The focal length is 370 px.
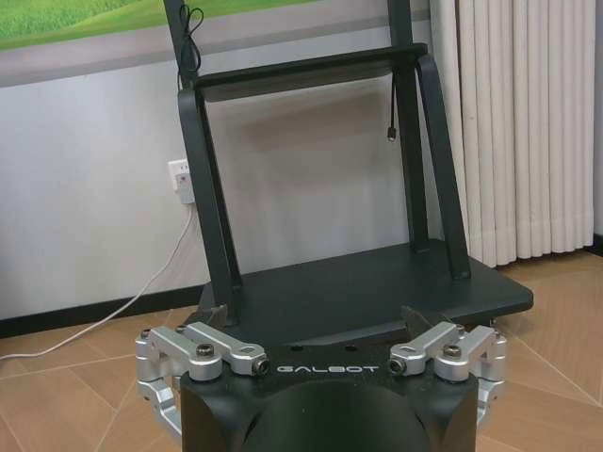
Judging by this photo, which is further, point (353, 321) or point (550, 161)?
point (550, 161)

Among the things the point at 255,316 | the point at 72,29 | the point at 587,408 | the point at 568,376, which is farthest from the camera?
the point at 72,29

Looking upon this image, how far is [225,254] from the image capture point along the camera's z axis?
2.567 ft

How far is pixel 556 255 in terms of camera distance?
1056 mm

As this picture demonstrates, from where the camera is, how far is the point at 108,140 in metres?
1.005

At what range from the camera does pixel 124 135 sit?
3.296 feet

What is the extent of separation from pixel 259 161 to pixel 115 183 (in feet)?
1.343

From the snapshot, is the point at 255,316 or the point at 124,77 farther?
the point at 124,77

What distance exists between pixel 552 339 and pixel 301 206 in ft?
2.214

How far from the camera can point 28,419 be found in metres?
0.731

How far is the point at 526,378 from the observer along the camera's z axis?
2.052 feet

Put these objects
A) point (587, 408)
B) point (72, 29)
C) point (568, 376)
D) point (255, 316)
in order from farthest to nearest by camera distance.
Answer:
1. point (72, 29)
2. point (255, 316)
3. point (568, 376)
4. point (587, 408)

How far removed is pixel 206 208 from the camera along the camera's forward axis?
0.769 m

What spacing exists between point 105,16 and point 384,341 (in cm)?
102.7

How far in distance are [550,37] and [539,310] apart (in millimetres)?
648

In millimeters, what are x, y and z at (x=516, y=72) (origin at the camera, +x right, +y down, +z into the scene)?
(539, -386, 894)

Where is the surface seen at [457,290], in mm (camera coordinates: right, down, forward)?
(342, 130, 782)

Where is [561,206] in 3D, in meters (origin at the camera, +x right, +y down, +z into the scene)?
(0.707, -0.061, 0.978)

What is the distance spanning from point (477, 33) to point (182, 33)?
685 mm

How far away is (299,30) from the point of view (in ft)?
3.192

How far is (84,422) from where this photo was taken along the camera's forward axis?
69.7 centimetres

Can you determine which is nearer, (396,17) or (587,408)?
(587,408)

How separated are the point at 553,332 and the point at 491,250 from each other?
0.294 meters
